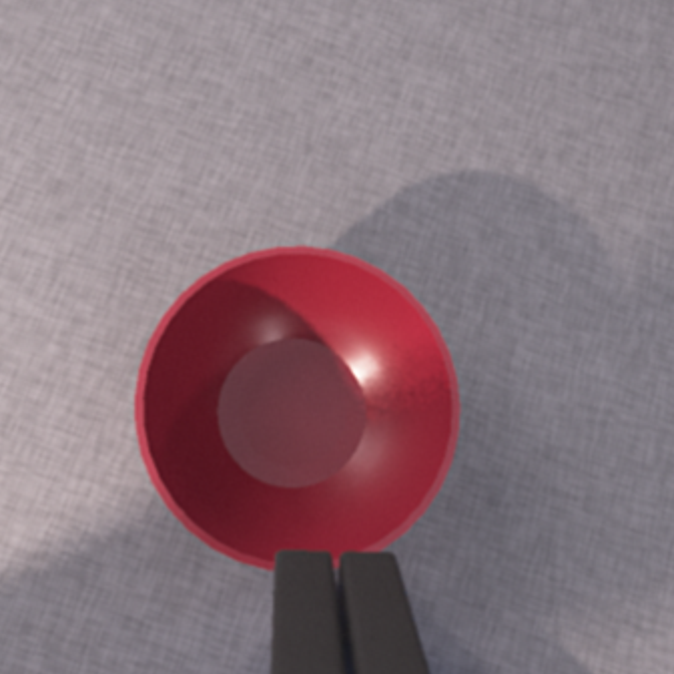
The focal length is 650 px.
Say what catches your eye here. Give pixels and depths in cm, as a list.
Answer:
- bowl [295,406]: 28.2 cm

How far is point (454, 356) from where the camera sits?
30.0cm

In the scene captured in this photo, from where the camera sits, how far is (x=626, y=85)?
34.2cm

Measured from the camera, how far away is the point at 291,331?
285mm

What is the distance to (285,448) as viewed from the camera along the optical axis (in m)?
0.277

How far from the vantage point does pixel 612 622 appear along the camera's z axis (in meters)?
0.286

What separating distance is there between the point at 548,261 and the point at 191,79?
0.633 ft

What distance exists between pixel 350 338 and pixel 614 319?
131 millimetres

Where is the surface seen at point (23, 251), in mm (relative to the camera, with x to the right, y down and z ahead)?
(-140, -38, 282)

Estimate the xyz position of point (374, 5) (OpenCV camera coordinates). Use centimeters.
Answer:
(1.8, -16.8, 33.2)

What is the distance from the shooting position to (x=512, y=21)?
34.1 centimetres

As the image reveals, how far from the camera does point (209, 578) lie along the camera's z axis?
0.874ft

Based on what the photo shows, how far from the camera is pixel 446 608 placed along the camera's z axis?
0.278 m
